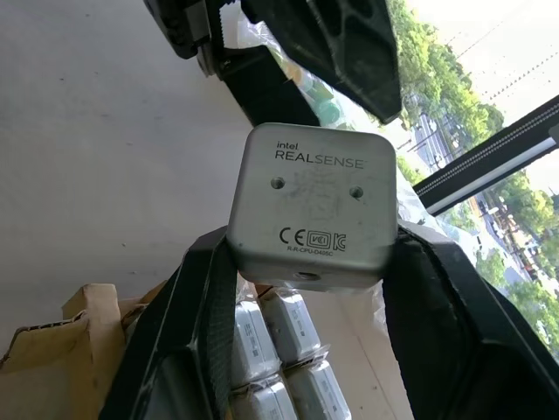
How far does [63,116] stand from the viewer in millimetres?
255

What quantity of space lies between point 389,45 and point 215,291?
0.224 ft

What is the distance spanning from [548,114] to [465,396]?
2.299 feet

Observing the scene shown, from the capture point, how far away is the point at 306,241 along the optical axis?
0.274ft

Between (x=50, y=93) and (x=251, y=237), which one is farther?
(x=50, y=93)

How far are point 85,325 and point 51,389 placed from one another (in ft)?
0.131

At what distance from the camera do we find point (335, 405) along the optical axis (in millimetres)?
156

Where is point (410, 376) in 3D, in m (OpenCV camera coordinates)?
(0.030, 0.037, 0.075)

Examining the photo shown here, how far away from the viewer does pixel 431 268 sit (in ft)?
0.227

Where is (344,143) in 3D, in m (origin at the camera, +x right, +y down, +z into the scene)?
(0.019, -0.018, 0.096)

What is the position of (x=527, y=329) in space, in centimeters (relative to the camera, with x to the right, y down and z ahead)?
(4.5, 2.1, 6.0)

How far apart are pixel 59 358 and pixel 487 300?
0.150 meters

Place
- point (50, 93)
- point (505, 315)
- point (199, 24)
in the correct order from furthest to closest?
point (50, 93) > point (199, 24) > point (505, 315)

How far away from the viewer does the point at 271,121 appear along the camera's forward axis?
0.132m

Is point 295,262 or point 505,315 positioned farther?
point 295,262

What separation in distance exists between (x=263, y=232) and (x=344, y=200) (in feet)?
0.073

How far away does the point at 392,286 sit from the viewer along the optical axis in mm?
85

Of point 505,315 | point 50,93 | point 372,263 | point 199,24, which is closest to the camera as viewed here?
point 505,315

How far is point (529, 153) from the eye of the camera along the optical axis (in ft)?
2.013

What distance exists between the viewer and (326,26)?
0.081m

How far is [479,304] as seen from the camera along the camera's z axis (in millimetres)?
61

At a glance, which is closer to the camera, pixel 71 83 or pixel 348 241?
pixel 348 241
